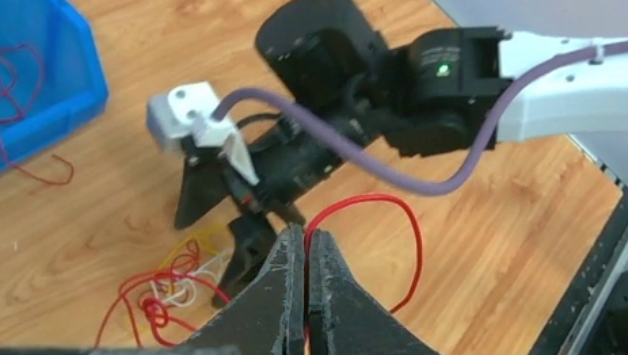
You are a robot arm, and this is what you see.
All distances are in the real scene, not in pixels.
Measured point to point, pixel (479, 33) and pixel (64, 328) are 15 inches apart.
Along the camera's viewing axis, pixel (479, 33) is 16 inches out.
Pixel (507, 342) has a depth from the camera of 25 inches.
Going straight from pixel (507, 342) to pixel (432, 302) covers 4 inches.
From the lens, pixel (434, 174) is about 28 inches away.
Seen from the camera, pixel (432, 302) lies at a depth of 25 inches.
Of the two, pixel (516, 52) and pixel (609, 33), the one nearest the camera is pixel (516, 52).
